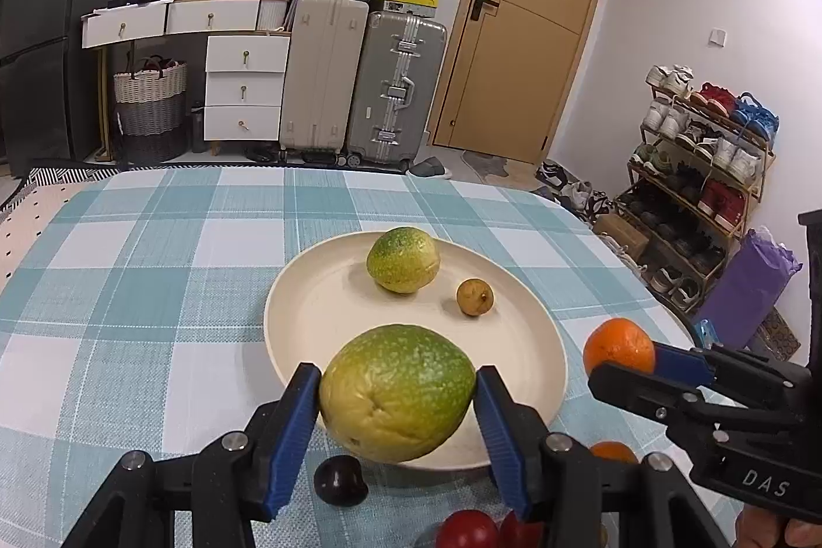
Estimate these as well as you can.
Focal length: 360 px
(1) Scanning the photo from top to bottom, do you reach the dark plum after the small brown fruit at pixel [475, 297]?
Solution: yes
(2) Moving the center of a region of interest from the small brown fruit at pixel [475, 297] over to the dark plum, is the horizontal move to the right or left?
Solution: left
(3) If the aim is to nudge the dark plum so it ends up nearer the small brown fruit at pixel [475, 297], should the gripper contact the dark plum on its left or right side from the camera's perspective?
Solution: left
(4) If the smaller green fruit at pixel [404, 259] rested centered on top of the dark plum, would it hide the dark plum from a camera looking straight down?
Solution: yes
(5) Does the smaller green fruit at pixel [404, 259] miss out on being the less distant of it and the dark plum from the lens?
Solution: yes
(6) If I tell someone to run a cable straight from the camera to one object, which needs more cable, the smaller green fruit at pixel [404, 259] or the dark plum?
Solution: the smaller green fruit
